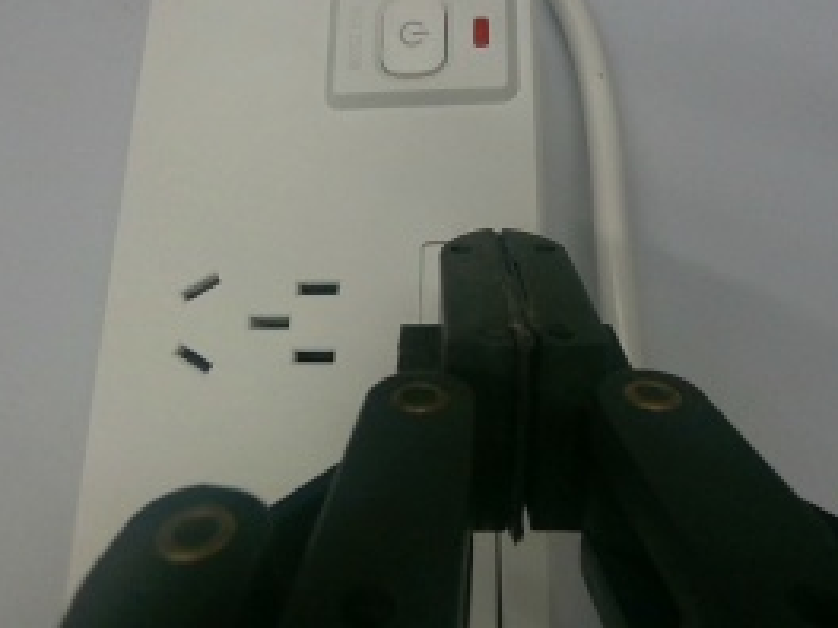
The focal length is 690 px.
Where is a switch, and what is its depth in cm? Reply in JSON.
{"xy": [417, 14], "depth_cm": 13.9}
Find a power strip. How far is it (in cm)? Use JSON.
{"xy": [331, 144], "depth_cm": 13.7}
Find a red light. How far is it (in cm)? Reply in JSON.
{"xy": [480, 20], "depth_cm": 13.7}
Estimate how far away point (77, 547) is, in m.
0.121
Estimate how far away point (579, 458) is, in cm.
7.7
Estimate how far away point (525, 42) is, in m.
0.136
